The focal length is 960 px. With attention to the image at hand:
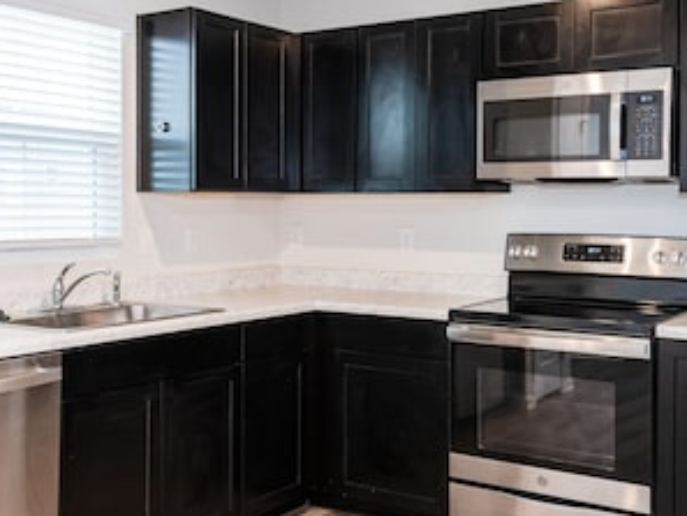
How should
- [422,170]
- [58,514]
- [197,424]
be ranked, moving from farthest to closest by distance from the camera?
[422,170] → [197,424] → [58,514]

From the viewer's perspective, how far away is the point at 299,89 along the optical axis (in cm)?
459

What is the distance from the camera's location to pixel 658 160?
12.0ft

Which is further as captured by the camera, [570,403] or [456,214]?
[456,214]

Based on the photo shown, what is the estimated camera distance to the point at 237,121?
426cm

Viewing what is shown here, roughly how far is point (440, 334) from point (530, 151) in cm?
84

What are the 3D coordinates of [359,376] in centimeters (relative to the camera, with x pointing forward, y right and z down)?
(409, 7, 50)

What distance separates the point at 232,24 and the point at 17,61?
0.99m

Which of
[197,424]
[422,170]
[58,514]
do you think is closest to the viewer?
[58,514]

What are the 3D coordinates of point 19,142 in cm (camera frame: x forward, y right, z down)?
(368, -127, -45)

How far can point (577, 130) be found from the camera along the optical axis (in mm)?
3824

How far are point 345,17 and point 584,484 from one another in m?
2.60

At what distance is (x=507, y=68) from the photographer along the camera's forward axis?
402 cm

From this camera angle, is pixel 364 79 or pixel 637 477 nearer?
pixel 637 477

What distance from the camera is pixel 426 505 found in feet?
13.0

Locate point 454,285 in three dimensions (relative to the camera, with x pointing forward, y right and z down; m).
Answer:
(4.57, 0.52, 0.13)

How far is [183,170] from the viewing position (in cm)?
404

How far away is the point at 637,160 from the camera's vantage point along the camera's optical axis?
3694mm

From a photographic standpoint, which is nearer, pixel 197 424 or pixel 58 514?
pixel 58 514

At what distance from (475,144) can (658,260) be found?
2.91 feet

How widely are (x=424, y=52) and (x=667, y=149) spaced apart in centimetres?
116

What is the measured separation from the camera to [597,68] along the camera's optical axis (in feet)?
12.5

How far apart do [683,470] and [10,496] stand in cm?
224
